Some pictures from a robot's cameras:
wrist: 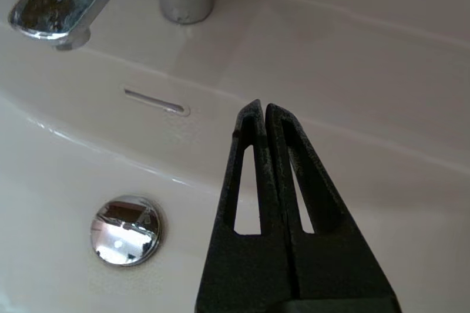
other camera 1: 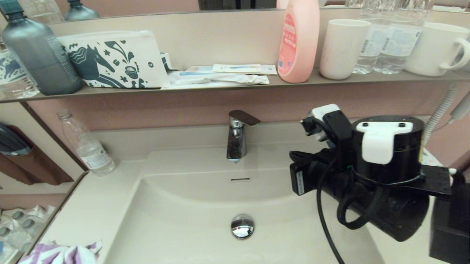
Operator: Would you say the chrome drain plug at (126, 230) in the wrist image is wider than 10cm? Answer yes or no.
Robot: no
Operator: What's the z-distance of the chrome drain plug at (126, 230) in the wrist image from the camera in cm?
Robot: 35.7
